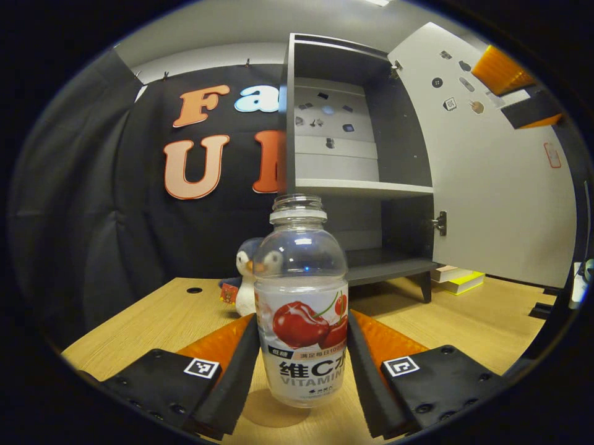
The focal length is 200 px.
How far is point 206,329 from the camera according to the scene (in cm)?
33.6

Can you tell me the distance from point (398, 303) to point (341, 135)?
2.111 feet

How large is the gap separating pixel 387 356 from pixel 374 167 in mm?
696

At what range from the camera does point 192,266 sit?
2.260ft

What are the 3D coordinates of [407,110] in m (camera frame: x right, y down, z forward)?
(0.329, -0.385, 0.437)

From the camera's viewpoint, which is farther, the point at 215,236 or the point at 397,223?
the point at 215,236

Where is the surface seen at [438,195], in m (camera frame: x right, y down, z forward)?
(0.328, -0.073, 0.372)

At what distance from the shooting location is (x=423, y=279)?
393 millimetres

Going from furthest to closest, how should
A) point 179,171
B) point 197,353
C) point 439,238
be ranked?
point 179,171 > point 439,238 > point 197,353

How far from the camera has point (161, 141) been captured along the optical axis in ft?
2.163

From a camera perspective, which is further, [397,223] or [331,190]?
[397,223]

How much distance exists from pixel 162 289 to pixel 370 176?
2.786 feet

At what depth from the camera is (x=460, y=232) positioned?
0.307m

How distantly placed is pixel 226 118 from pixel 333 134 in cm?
46.5

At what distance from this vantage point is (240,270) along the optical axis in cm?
37.0

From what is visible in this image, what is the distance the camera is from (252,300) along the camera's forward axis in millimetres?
362

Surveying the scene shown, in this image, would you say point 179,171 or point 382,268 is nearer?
point 382,268

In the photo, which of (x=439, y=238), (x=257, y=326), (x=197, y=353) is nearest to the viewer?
(x=197, y=353)

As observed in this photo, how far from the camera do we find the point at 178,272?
26.88 inches

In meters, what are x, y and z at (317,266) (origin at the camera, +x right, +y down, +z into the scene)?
(0.012, 0.029, 0.112)

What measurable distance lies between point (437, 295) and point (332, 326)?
516 mm

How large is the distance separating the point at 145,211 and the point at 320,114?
0.842 metres

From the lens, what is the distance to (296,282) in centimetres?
10.8
